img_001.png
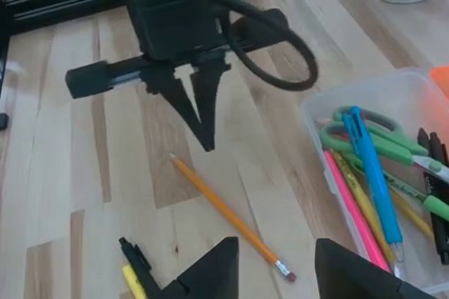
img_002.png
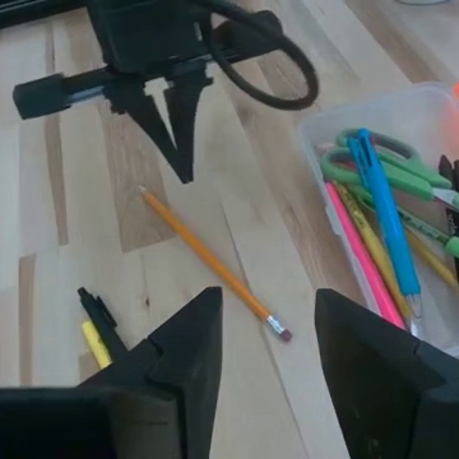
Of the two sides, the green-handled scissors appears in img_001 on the right.
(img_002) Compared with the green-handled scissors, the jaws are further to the left in the image.
